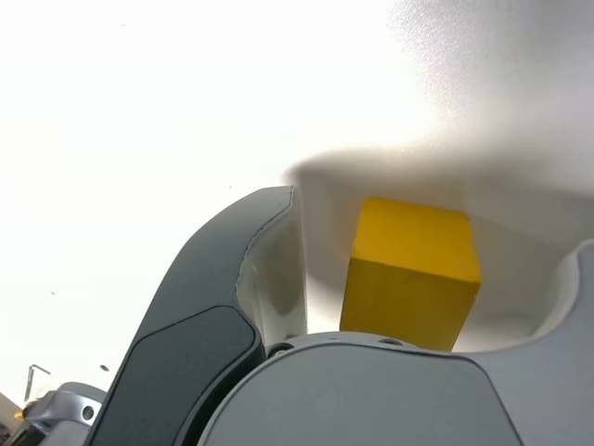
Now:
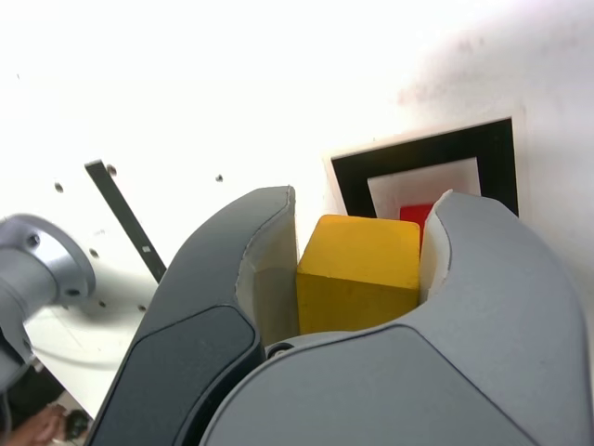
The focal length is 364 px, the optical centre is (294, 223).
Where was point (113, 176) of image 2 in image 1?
hidden
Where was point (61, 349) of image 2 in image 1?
out of view
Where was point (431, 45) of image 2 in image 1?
hidden
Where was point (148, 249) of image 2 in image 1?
hidden
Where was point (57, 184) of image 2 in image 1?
[102, 365]
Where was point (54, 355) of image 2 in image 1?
out of view
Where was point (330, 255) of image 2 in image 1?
moved
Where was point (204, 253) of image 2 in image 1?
on the gripper
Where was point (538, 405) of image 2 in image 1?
on the gripper
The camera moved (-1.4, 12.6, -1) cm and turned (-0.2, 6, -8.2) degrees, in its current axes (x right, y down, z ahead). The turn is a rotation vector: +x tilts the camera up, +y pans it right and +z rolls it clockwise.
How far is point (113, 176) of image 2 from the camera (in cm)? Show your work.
In image 1: hidden, so can't triangulate
Estimated depth ~ 27.7 cm
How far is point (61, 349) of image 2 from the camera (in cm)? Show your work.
In image 1: out of view, so can't triangulate
Estimated depth ~ 45.0 cm
